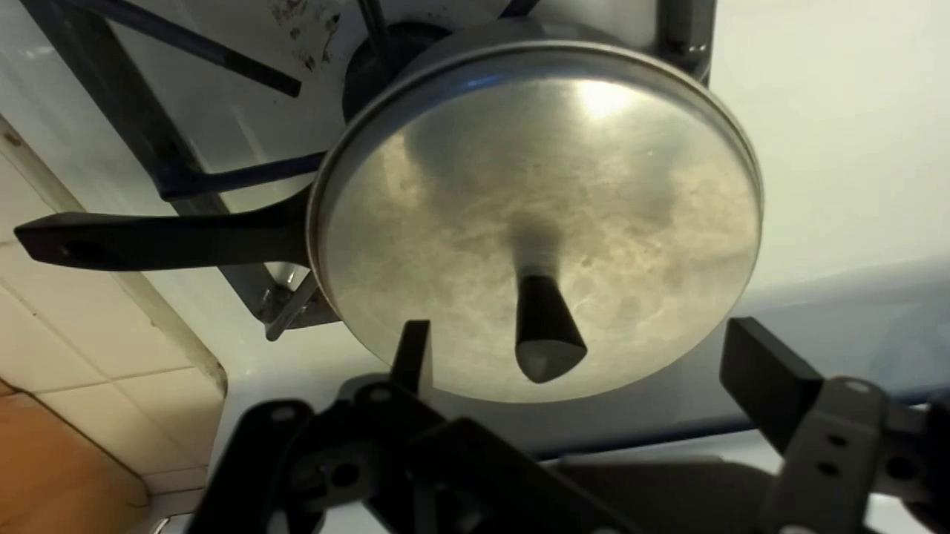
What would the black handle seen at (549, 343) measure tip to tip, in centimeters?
3.5 cm
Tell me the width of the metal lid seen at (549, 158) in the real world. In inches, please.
5.9 in
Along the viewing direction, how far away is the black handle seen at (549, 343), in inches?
6.5 in
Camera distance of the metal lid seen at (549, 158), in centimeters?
16.1 cm
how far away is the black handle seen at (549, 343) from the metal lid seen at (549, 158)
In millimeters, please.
56 mm
